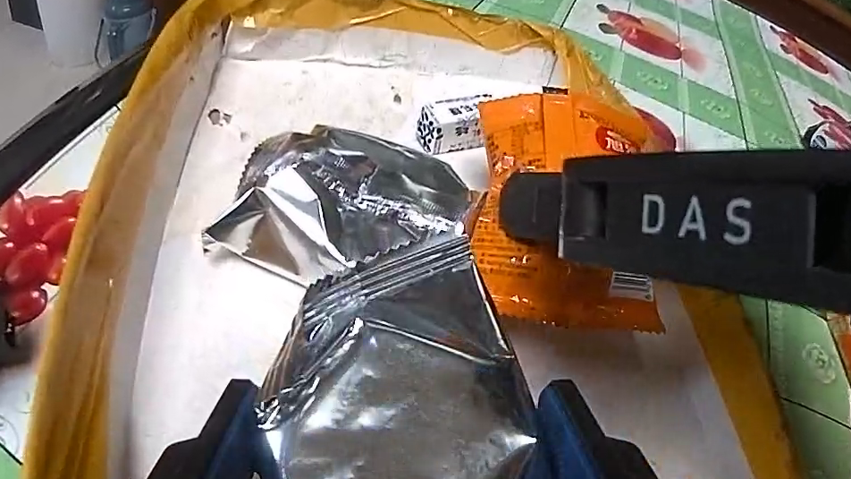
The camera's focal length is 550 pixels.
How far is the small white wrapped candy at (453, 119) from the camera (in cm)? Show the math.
Actual size ≈ 2.4 cm
Endpoints: (450, 98), (458, 152)
Apparent size = √((458 - 450)² + (152 - 98)²) = 55 px
Depth = focal length · actual size / apparent size = 550 · 2.4 / 55 = 24.0 cm
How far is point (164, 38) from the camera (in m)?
0.183
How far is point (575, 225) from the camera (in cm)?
8.4
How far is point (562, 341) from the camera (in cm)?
17.8
